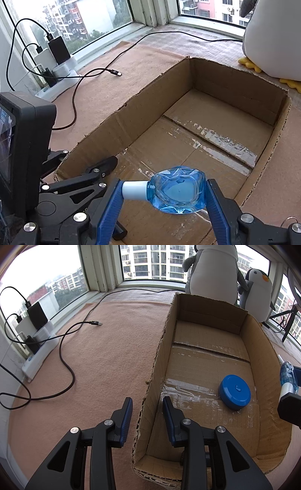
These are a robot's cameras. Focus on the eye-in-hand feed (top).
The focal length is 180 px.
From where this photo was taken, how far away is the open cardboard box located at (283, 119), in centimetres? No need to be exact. 16
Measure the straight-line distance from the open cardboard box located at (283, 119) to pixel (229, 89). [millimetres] 103
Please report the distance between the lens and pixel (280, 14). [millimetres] 207
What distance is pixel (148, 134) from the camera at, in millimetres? 259
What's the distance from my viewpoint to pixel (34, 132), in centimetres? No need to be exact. 10
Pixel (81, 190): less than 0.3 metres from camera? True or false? true
